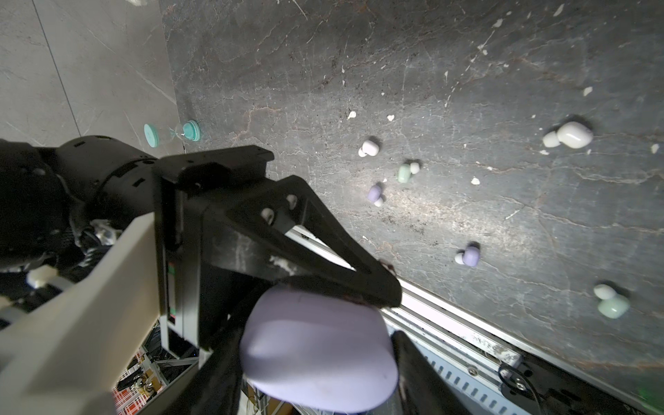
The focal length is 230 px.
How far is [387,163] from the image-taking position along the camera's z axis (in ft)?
0.969

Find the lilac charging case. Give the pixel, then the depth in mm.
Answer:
(315, 345), 80 mm

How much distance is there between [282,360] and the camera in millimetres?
82

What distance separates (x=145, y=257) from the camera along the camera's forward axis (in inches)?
3.63

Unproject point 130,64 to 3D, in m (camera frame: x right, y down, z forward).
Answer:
(-0.435, -0.313, 0.539)

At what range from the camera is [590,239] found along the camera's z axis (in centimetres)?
20.7

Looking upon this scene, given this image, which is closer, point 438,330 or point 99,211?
point 99,211

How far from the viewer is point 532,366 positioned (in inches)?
10.21

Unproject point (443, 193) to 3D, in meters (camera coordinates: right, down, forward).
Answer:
(0.144, -0.016, 0.267)

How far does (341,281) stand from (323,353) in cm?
2.4

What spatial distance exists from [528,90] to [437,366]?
346 mm

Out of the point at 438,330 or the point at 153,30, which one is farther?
the point at 153,30

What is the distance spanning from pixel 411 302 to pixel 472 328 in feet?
0.254

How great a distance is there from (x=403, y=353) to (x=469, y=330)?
296mm

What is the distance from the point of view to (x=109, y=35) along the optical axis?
0.497 meters

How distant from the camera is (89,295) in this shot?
0.067m

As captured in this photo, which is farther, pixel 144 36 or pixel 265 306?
pixel 144 36

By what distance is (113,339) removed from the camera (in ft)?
0.257
